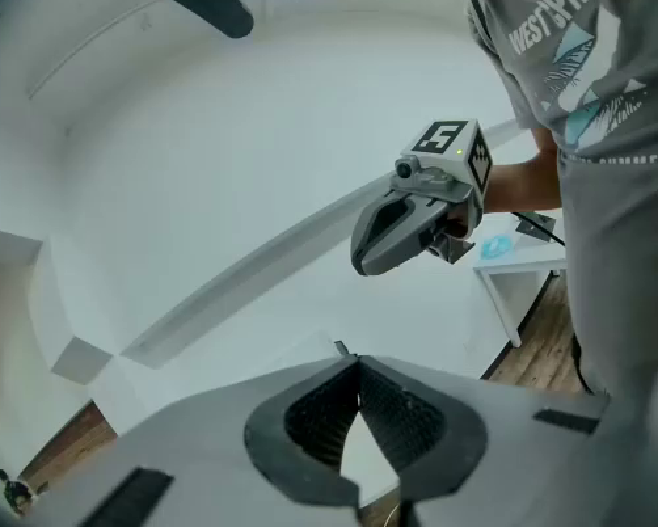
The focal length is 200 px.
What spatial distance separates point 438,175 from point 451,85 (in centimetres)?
138.9

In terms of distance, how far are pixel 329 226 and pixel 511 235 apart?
1127mm

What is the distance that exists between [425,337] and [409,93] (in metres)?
1.296

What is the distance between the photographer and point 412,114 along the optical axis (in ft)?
2.590

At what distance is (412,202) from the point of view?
0.183 m

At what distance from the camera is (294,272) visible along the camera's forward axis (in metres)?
0.866

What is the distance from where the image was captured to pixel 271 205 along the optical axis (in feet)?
2.315

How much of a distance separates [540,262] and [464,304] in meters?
0.463

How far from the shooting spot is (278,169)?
27.49 inches

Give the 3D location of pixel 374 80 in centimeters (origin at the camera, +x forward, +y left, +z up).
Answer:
(73.9, -19.3, 90.6)

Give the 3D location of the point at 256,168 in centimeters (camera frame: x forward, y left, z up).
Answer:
(68.2, 27.7, 34.8)

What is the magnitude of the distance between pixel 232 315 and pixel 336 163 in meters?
0.771

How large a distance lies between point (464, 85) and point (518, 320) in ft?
5.592

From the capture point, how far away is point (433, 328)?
0.913 m

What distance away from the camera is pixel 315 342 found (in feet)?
2.802

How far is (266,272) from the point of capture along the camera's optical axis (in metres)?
0.852

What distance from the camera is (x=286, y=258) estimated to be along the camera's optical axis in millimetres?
865

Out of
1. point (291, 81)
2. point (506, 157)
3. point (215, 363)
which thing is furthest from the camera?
point (506, 157)

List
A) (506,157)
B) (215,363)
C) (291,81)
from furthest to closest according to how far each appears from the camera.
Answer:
(506,157)
(215,363)
(291,81)

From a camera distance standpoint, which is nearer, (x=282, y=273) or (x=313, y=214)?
(x=313, y=214)

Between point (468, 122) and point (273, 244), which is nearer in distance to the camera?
point (468, 122)

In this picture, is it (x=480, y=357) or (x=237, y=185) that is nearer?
(x=237, y=185)

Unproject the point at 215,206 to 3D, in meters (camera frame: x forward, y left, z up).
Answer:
(0.665, 0.413, 0.200)
